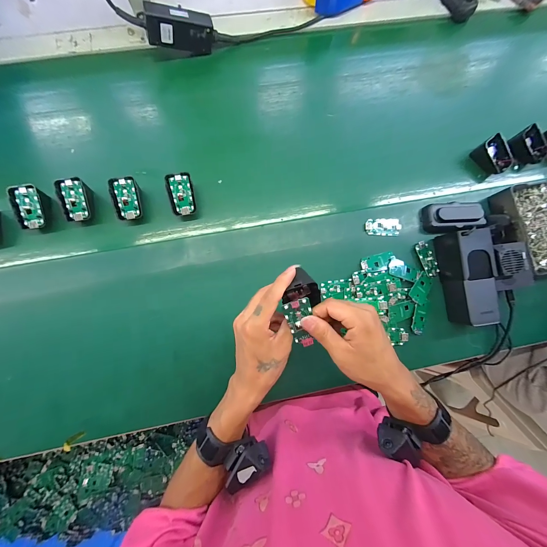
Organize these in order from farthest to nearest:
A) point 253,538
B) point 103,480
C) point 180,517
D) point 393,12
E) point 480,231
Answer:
point 103,480 → point 393,12 → point 480,231 → point 180,517 → point 253,538

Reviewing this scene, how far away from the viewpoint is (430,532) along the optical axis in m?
0.192

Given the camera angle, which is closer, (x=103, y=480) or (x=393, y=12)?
(x=393, y=12)

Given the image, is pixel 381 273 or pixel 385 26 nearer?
pixel 381 273

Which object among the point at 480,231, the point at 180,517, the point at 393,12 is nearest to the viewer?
the point at 180,517

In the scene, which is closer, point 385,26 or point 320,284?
point 320,284

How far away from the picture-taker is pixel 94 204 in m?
0.441

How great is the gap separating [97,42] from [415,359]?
2.791 feet

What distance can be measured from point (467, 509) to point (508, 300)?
0.356 metres

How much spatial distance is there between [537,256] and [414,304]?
0.238m

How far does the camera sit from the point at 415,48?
0.597 m

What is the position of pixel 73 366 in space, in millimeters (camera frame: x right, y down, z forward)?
(-322, 149, 394)

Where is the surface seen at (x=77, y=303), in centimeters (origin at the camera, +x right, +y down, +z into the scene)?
(-33.1, 5.1, 41.3)

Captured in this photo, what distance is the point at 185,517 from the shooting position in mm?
280

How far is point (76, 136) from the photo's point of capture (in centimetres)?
45.5

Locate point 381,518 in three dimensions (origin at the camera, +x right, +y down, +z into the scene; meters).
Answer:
(0.092, 0.208, 0.208)

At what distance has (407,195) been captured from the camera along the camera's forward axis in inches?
18.67

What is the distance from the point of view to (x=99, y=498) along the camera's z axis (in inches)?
25.17

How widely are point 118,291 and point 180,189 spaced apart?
0.678 ft

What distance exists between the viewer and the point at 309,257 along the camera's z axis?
1.412ft

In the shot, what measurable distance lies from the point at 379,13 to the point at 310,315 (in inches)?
28.16

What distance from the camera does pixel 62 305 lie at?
1.343 feet

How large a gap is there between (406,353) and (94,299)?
543mm
